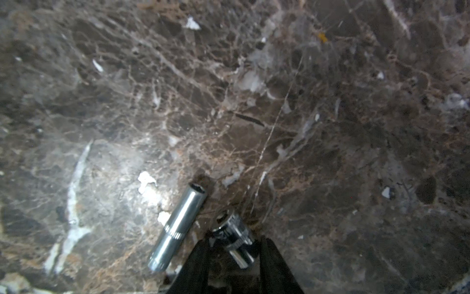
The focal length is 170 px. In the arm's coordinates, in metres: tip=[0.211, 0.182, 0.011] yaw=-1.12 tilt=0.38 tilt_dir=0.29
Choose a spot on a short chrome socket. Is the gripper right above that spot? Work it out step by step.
Short chrome socket: at (234, 229)
Where the gripper would land: (233, 244)
Offset right in the picture ≈ 0.000 m
Offset up in the picture ≈ 0.011 m
Picture right, in the arm's axes = (cos(yaw), sin(yaw)) = (cos(-1.12), sin(-1.12)) = (0.436, -0.900)
Picture up, in the arm's axes = (-sin(yaw), cos(yaw)) = (0.900, 0.436)
Move = offset right × picture right + offset up × picture up = 0.000 × (0.436, -0.900) + 0.011 × (0.900, 0.436) = (0.010, 0.005) m
New position = tip + move = (0.211, 0.182) + (0.010, 0.005) = (0.221, 0.187) m
Distance to move = √(0.010² + 0.005²) = 0.011 m
Lined up (within 0.02 m)? 0.011 < 0.02, so yes
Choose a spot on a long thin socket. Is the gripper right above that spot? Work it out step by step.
Long thin socket: at (178, 229)
Where the gripper would land: (233, 244)
Offset right in the picture ≈ -0.030 m
Offset up in the picture ≈ 0.012 m
Picture right, in the arm's axes = (cos(yaw), sin(yaw)) = (cos(-1.12), sin(-1.12)) = (0.436, -0.900)
Picture up, in the arm's axes = (-sin(yaw), cos(yaw)) = (0.900, 0.436)
Move = offset right × picture right + offset up × picture up = -0.030 × (0.436, -0.900) + 0.012 × (0.900, 0.436) = (-0.002, 0.032) m
New position = tip + move = (0.211, 0.182) + (-0.002, 0.032) = (0.209, 0.214) m
Distance to move = √((-0.002)² + 0.032²) = 0.032 m
Lined up (within 0.02 m)? 0.032 ≥ 0.02, so no
